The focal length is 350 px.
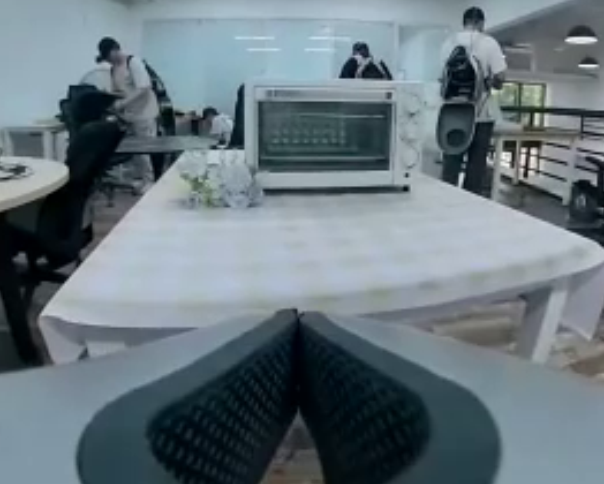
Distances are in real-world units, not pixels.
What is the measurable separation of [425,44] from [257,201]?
6063mm

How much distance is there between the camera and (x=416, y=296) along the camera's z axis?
0.461 metres

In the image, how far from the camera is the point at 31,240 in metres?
1.458

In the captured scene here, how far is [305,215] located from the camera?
736mm

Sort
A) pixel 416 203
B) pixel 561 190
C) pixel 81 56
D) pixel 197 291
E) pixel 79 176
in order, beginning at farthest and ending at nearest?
pixel 81 56, pixel 561 190, pixel 79 176, pixel 416 203, pixel 197 291

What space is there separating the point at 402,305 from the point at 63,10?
5.405 metres

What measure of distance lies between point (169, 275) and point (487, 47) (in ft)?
10.688

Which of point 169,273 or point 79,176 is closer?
point 169,273

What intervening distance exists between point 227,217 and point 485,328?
149.0cm

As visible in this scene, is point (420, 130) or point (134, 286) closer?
point (134, 286)

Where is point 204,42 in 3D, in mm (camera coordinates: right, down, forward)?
(-1737, -3349, 5211)

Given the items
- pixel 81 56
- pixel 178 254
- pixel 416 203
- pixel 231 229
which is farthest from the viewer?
pixel 81 56

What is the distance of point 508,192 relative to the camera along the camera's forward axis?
3723 mm

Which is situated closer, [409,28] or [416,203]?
[416,203]

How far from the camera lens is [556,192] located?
3.507 meters

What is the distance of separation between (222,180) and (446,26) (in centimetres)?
628.4

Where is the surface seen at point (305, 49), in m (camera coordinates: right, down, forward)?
(0.062, -3.238, 5.315)

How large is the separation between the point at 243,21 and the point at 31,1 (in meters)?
3.364

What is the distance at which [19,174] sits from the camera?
1.051m

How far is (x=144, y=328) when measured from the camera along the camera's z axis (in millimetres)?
388

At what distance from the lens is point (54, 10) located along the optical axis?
326.2cm

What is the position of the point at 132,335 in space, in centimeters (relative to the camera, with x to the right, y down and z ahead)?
(-18.9, 11.3, 38.8)

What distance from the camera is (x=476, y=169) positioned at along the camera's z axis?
3.171 meters
